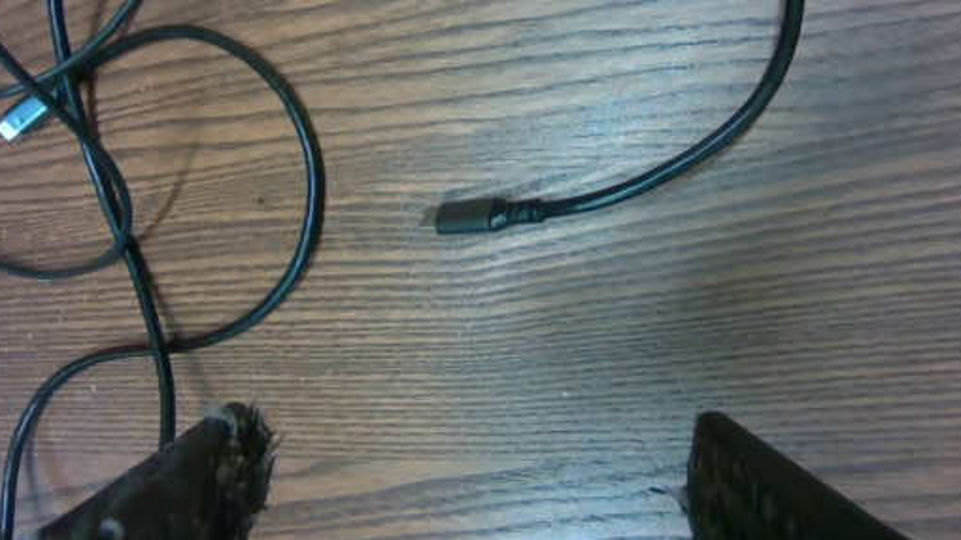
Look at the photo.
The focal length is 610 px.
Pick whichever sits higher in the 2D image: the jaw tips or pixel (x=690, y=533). In the 2D image, the jaw tips appear higher than pixel (x=690, y=533).
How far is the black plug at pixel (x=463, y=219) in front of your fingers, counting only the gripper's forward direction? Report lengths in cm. 10.8 cm along the approach axis.
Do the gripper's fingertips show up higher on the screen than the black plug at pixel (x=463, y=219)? Nope.
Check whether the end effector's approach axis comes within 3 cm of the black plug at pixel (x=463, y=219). Yep.
